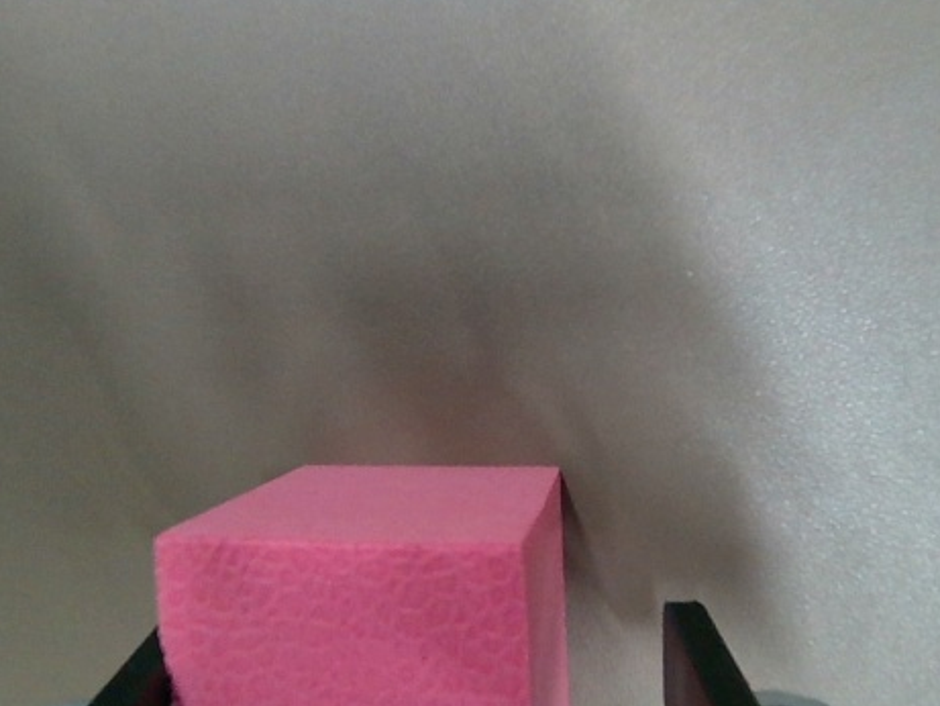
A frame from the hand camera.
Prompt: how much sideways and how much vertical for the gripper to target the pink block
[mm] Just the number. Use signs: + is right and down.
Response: -9, -23

